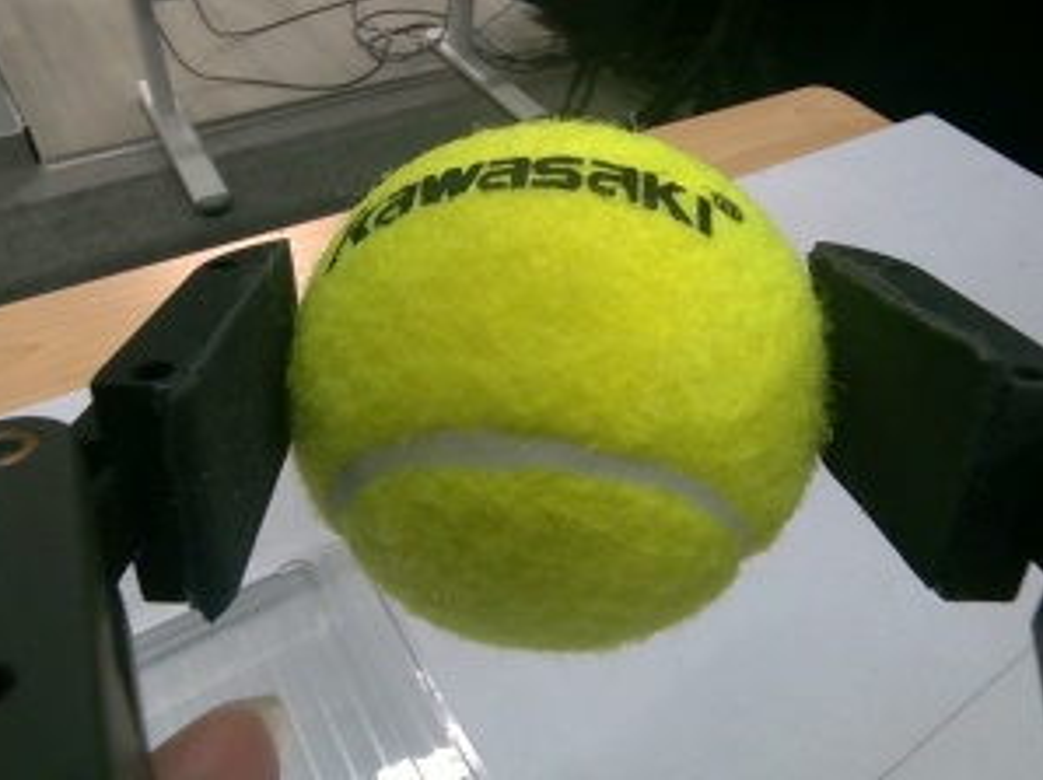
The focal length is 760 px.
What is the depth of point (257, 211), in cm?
155.8
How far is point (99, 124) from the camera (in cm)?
173.5
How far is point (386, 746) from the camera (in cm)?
24.8
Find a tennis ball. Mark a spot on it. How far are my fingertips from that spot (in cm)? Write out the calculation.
Where the fingertips would meet: at (534, 327), depth ~ 10.8 cm
Tennis ball: at (558, 376), depth ~ 8.0 cm
Ahead = object depth - fingertip depth = 8.0 - 10.8 = -2.8 cm
Right of the fingertips ~ 0.1 cm
Down from the fingertips ~ 0.6 cm
Straight-line distance = sqrt(ahead**2 + right**2 + down**2) = sqrt((-2.8)**2 + 0.1**2 + 0.6**2) = 2.9 cm
